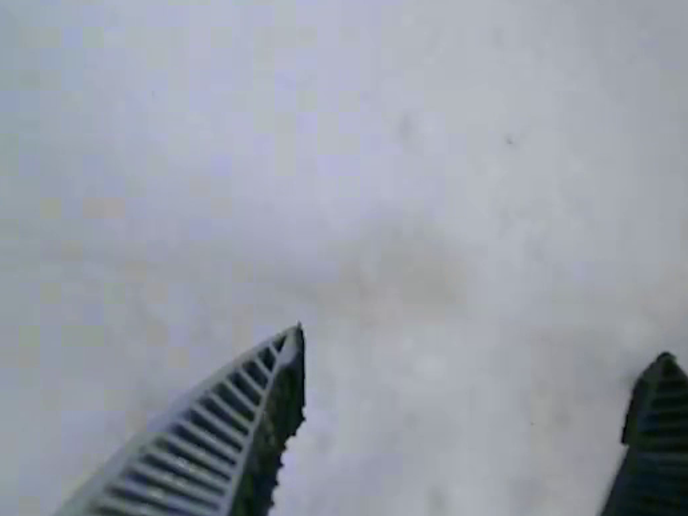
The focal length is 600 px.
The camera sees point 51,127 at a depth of 173 mm.
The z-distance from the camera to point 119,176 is 171 mm.
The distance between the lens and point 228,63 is 174 mm.
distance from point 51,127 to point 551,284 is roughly 149 mm
